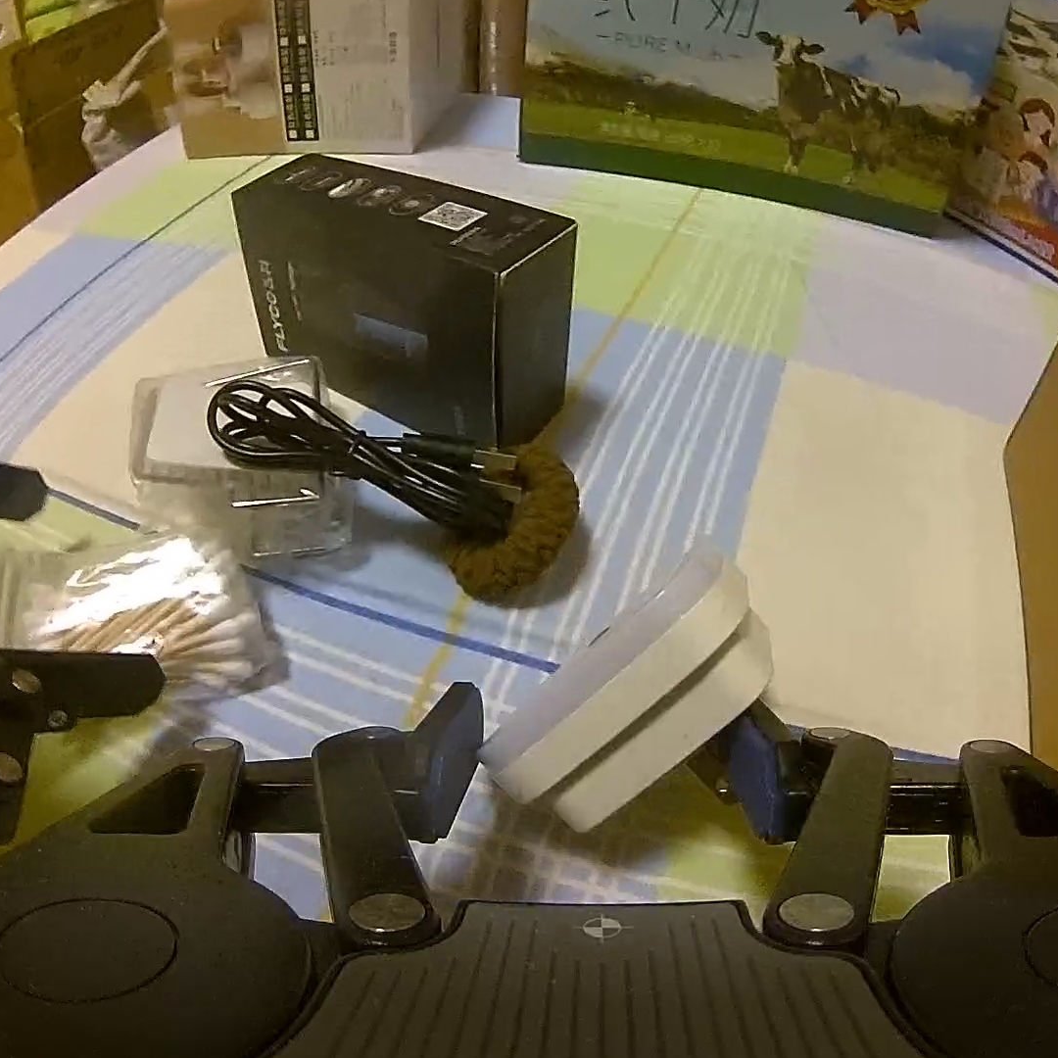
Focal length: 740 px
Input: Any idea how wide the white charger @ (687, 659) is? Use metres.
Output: 0.026 m.
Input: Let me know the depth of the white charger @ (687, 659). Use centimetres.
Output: 11.7 cm.
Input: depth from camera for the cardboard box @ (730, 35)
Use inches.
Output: 13.6 in.
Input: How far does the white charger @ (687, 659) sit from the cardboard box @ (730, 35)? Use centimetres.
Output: 38.3 cm.
